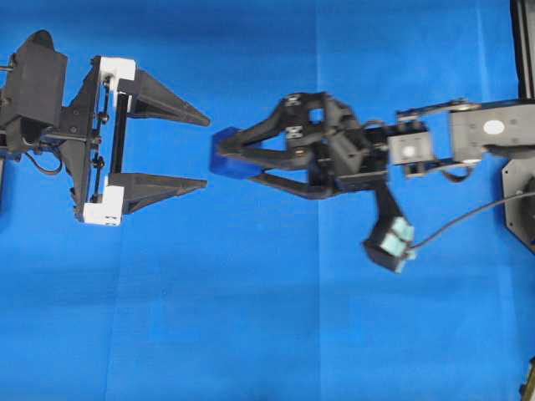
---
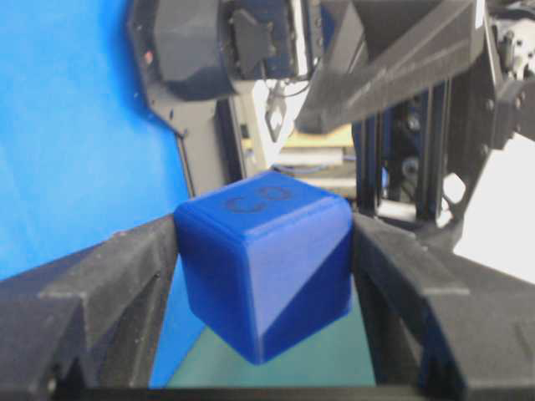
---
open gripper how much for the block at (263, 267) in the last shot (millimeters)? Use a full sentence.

The estimated width of the block at (263, 267) in the last shot is 50 millimeters.

